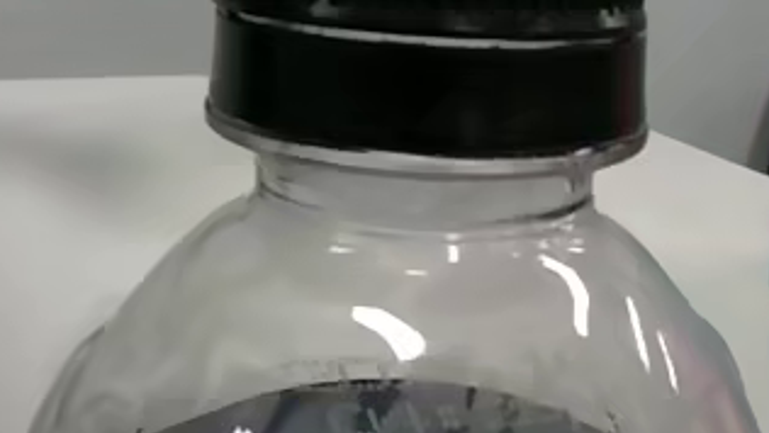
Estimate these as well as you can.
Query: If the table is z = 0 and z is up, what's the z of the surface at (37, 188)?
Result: 0.000 m
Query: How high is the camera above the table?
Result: 0.176 m
